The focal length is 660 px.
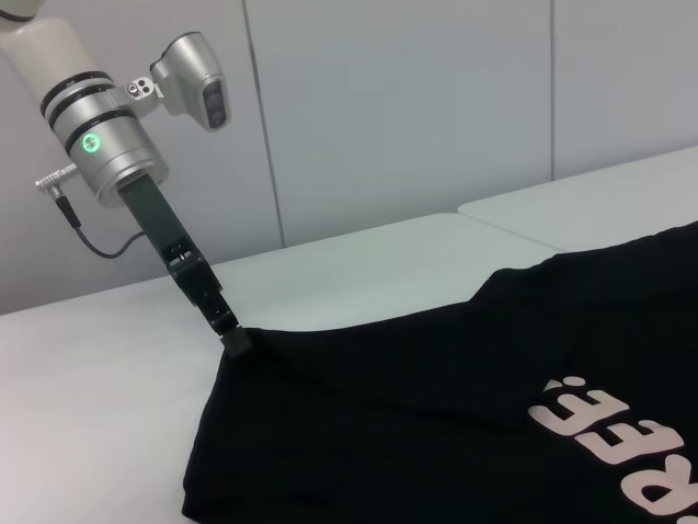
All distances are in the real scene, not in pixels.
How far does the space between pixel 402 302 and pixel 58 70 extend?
1.086 ft

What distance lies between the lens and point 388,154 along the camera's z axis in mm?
860

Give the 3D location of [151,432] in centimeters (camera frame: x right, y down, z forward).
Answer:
(-13.3, 11.5, 45.4)

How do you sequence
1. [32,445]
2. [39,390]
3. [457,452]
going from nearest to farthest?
[457,452] < [32,445] < [39,390]

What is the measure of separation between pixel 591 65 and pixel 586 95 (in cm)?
4.1

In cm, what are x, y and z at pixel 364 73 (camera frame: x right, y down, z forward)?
(1.9, -23.1, 81.7)

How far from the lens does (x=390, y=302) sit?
0.607m

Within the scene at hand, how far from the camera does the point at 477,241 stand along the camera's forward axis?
28.92 inches

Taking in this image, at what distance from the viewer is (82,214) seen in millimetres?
764

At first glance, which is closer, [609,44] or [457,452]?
[457,452]

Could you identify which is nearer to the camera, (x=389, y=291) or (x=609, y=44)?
(x=389, y=291)

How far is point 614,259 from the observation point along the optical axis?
622mm

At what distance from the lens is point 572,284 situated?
0.578 meters

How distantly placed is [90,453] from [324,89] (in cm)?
51.7

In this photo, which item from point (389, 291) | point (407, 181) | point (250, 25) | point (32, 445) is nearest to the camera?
point (32, 445)

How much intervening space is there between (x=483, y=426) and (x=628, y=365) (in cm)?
11.9

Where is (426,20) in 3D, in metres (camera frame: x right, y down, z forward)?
(0.096, -0.297, 0.820)

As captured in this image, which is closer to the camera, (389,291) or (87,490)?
(87,490)

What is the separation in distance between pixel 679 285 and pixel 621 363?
146 millimetres

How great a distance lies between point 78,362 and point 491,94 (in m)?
0.603

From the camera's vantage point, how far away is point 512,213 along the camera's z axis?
2.677 feet

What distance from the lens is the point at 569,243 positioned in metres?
0.689

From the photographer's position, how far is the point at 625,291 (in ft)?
1.822
